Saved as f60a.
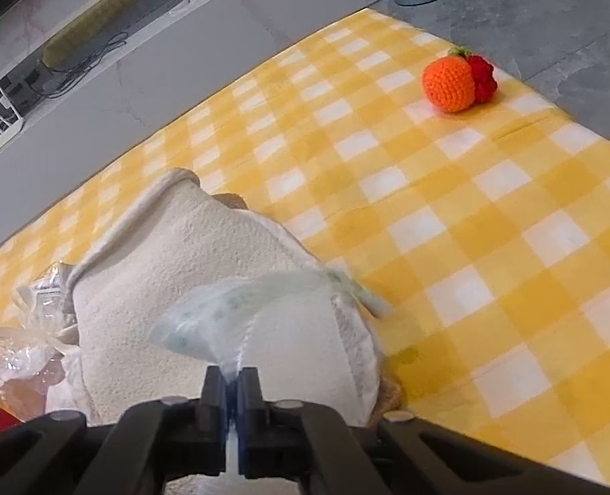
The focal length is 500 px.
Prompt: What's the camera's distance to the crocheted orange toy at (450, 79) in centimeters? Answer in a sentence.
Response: Relative to the camera, the crocheted orange toy at (450, 79) sits at a depth of 31 cm.

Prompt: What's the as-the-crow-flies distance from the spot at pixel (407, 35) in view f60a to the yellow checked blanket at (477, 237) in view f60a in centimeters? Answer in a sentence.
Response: The real-world distance between the spot at pixel (407, 35) in view f60a and the yellow checked blanket at (477, 237) in view f60a is approximately 26 cm.

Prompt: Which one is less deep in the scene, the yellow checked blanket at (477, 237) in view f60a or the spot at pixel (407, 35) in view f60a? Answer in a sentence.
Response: Between the spot at pixel (407, 35) in view f60a and the yellow checked blanket at (477, 237) in view f60a, the nearer to the camera turns out to be the yellow checked blanket at (477, 237) in view f60a.

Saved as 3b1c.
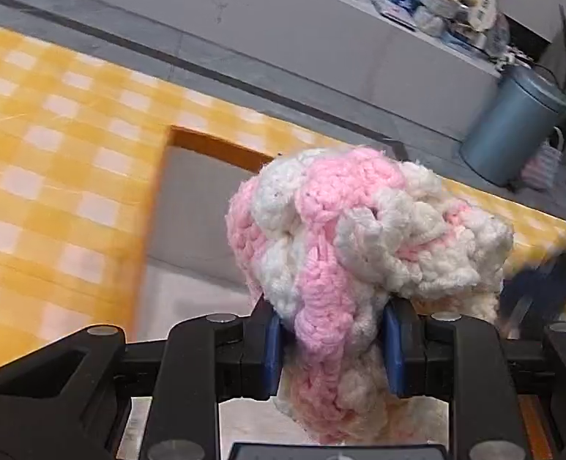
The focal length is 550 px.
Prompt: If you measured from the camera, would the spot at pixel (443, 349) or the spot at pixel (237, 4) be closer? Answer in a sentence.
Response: Of the spot at pixel (237, 4) and the spot at pixel (443, 349), the one nearer the lens is the spot at pixel (443, 349).

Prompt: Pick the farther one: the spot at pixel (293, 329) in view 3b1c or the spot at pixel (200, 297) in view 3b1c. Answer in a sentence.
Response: For the spot at pixel (293, 329) in view 3b1c versus the spot at pixel (200, 297) in view 3b1c, the deeper object is the spot at pixel (200, 297) in view 3b1c.

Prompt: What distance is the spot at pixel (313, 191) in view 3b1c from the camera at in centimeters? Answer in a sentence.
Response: Along the camera's viewing axis, the spot at pixel (313, 191) in view 3b1c is 12 cm out.

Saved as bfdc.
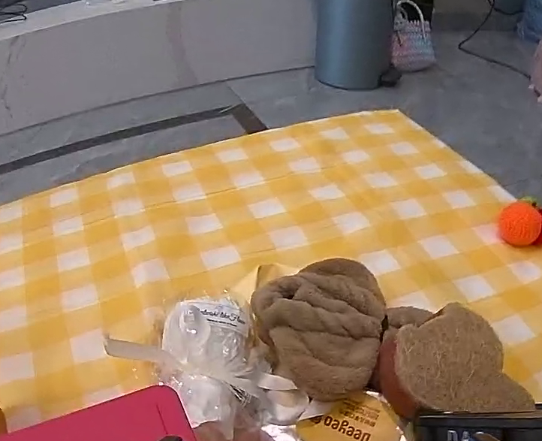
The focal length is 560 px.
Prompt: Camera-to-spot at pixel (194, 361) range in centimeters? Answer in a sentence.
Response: The distance from the camera to the spot at pixel (194, 361) comes out to 30 cm.

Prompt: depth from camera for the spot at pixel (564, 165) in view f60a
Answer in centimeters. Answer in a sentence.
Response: The spot at pixel (564, 165) in view f60a is at a depth of 25 cm.

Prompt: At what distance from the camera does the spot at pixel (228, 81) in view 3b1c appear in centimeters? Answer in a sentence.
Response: The camera sees the spot at pixel (228, 81) in view 3b1c at a depth of 147 cm.

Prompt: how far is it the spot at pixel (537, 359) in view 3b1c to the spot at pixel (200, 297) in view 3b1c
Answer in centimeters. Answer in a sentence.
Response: The spot at pixel (537, 359) in view 3b1c and the spot at pixel (200, 297) in view 3b1c are 30 cm apart.

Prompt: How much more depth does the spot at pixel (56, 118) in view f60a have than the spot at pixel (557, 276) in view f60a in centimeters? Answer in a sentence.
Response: Seen from the camera, the spot at pixel (56, 118) in view f60a lies further off than the spot at pixel (557, 276) in view f60a by about 127 cm.

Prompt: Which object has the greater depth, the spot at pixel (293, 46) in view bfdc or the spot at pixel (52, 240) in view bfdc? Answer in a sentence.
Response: Of the spot at pixel (293, 46) in view bfdc and the spot at pixel (52, 240) in view bfdc, the one farther from the camera is the spot at pixel (293, 46) in view bfdc.

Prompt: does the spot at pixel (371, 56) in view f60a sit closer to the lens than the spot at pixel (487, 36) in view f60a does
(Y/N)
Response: Y

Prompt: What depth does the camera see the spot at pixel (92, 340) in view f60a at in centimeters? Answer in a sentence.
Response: The z-distance from the camera to the spot at pixel (92, 340) in view f60a is 21 cm.

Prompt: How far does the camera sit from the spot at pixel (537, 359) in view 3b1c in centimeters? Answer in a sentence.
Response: The spot at pixel (537, 359) in view 3b1c is at a depth of 9 cm.

